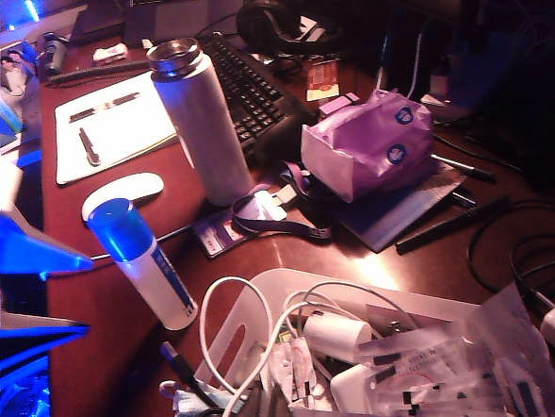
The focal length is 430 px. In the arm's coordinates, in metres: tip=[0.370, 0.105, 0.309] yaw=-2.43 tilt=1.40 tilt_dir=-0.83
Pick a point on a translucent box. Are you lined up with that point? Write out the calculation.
Translucent box: pixel (272, 282)
Spot straight below the gripper: below the picture
Offset right in the picture ≈ -0.054 m
Offset up in the picture ≈ 0.188 m
Picture right, in the arm's axes = (cos(yaw), sin(yaw)) = (cos(-2.43), sin(-2.43)) = (-0.757, -0.653)
Picture up, in the arm's axes = (-sin(yaw), cos(yaw)) = (0.653, -0.757)
Move = offset right * picture right + offset up * picture up = -0.054 * (-0.757, -0.653) + 0.188 * (0.653, -0.757) = (0.164, -0.107) m
Target = tip + move = (0.370, 0.105) + (0.164, -0.107) = (0.534, -0.002) m
Distance to move = sqrt(0.164^2 + (-0.107)^2) = 0.196 m
Lined up (within 0.02 m)? 0.196 >= 0.02, so no
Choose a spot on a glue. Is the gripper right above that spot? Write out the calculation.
Glue: pixel (141, 256)
Spot straight below the gripper: below the picture
Offset right in the picture ≈ -0.163 m
Offset up in the picture ≈ 0.206 m
Picture right, in the arm's axes = (cos(yaw), sin(yaw)) = (cos(-2.43), sin(-2.43)) = (-0.757, -0.653)
Picture up, in the arm's axes = (-sin(yaw), cos(yaw)) = (0.653, -0.757)
Move = offset right * picture right + offset up * picture up = -0.163 * (-0.757, -0.653) + 0.206 * (0.653, -0.757) = (0.258, -0.050) m
Target = tip + move = (0.370, 0.105) + (0.258, -0.050) = (0.628, 0.055) m
Distance to move = sqrt(0.258^2 + (-0.050)^2) = 0.263 m
Lined up (within 0.02 m)? 0.263 >= 0.02, so no
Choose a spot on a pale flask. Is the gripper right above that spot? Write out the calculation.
Pale flask: pixel (203, 123)
Spot straight below the gripper: below the picture
Offset right in the picture ≈ -0.135 m
Offset up in the picture ≈ 0.381 m
Picture right, in the arm's axes = (cos(yaw), sin(yaw)) = (cos(-2.43), sin(-2.43)) = (-0.757, -0.653)
Picture up, in the arm's axes = (-sin(yaw), cos(yaw)) = (0.653, -0.757)
Move = offset right * picture right + offset up * picture up = -0.135 * (-0.757, -0.653) + 0.381 * (0.653, -0.757) = (0.351, -0.200) m
Target = tip + move = (0.370, 0.105) + (0.351, -0.200) = (0.721, -0.095) m
Distance to move = sqrt(0.351^2 + (-0.200)^2) = 0.404 m
Lined up (within 0.02 m)? 0.404 >= 0.02, so no
